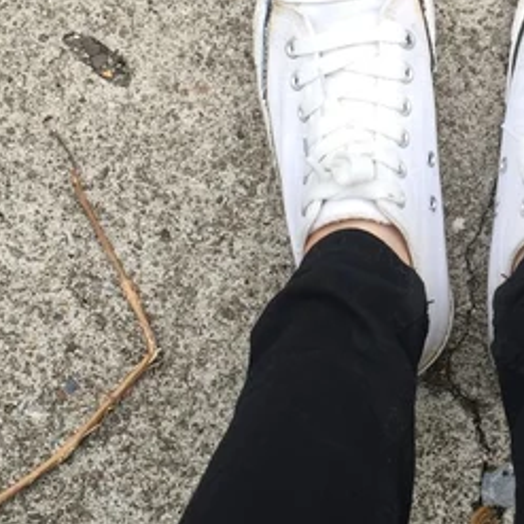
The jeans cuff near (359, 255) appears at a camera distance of 84.2 centimetres.
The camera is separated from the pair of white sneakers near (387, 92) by 91.2 centimetres.
